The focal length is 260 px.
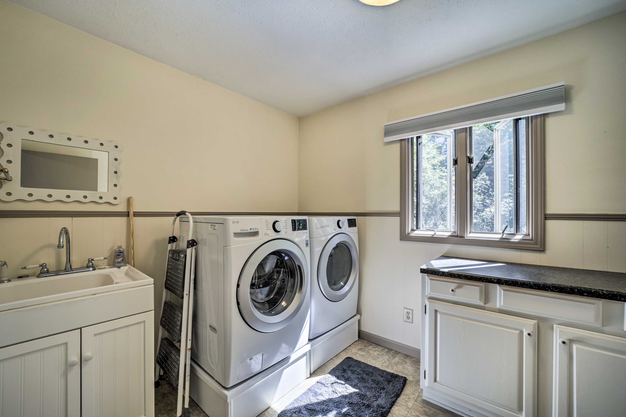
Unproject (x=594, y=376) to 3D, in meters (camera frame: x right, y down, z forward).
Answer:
(1.28, 0.77, 1.19)

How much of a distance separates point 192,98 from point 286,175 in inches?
48.5

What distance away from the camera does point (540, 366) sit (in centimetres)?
132

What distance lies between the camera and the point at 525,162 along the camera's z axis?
71.3 inches

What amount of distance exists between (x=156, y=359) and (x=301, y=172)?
2.24 metres

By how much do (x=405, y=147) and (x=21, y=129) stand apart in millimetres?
2629

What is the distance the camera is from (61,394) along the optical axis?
3.92 feet

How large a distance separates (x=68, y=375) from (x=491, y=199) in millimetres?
2734

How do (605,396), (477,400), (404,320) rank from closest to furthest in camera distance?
(605,396)
(477,400)
(404,320)

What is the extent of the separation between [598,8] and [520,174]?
0.99 metres

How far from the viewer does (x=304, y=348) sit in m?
1.90

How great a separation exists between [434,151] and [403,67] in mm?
739

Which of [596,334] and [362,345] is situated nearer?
[596,334]

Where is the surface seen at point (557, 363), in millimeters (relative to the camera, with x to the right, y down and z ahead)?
(1186, 754, 1265)

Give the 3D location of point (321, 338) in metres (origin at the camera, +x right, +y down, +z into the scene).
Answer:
(0.07, 1.03, 2.06)

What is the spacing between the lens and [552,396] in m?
1.29

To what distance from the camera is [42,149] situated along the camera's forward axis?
5.12 feet

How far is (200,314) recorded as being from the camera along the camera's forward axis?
65.1 inches

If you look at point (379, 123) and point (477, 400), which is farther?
point (379, 123)

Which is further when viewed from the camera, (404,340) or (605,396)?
(404,340)

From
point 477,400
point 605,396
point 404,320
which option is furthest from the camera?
point 404,320

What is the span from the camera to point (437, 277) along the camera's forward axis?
63.8 inches

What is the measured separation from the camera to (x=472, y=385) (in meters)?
1.48
